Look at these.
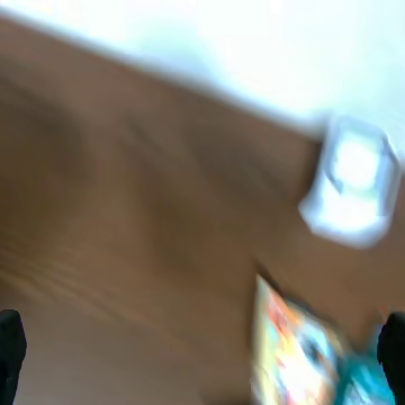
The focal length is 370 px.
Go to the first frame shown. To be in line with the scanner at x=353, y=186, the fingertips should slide 18.7 centimetres to the right.
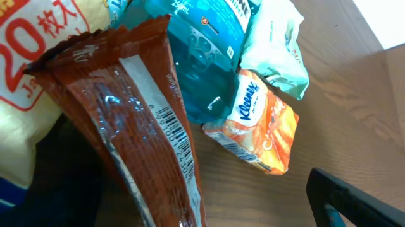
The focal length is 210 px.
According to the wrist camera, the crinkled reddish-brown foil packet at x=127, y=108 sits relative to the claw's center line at 4.7 centimetres up.
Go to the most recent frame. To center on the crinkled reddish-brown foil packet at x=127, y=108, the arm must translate left.
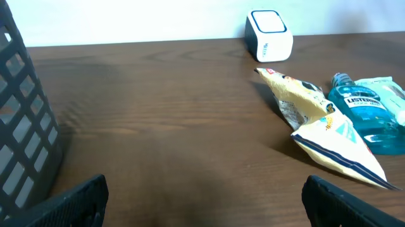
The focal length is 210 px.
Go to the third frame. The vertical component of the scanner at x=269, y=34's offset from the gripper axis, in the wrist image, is 3.1 centimetres up.
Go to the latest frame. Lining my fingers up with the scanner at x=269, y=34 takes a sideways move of 14.5 centimetres to the right.
